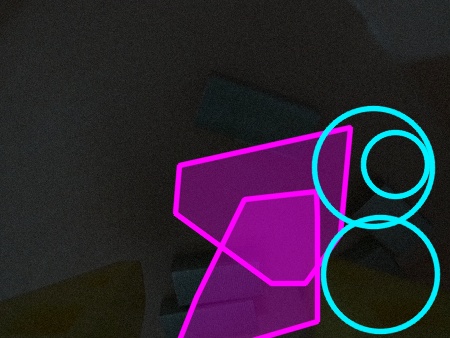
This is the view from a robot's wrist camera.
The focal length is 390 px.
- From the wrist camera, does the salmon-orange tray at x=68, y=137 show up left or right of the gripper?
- left
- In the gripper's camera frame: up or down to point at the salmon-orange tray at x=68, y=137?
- up
